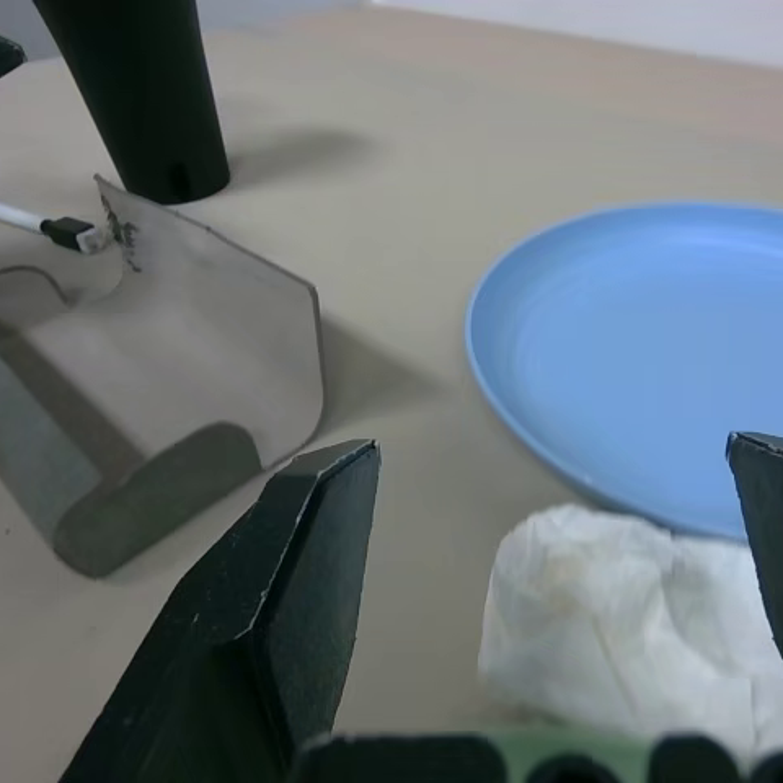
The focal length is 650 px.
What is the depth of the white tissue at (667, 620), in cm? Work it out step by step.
True span ≈ 4.4 cm
Opposite edges: (643, 736), (684, 538)
Span in pixels = √((684 - 643)² + (736 - 538)²) = 202 px
Distance from the camera = focal length × true span / span in pixels = 650 × 4.4 / 202 = 14.2 cm
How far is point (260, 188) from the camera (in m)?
0.374
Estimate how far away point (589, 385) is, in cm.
22.3
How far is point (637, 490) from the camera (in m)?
0.183
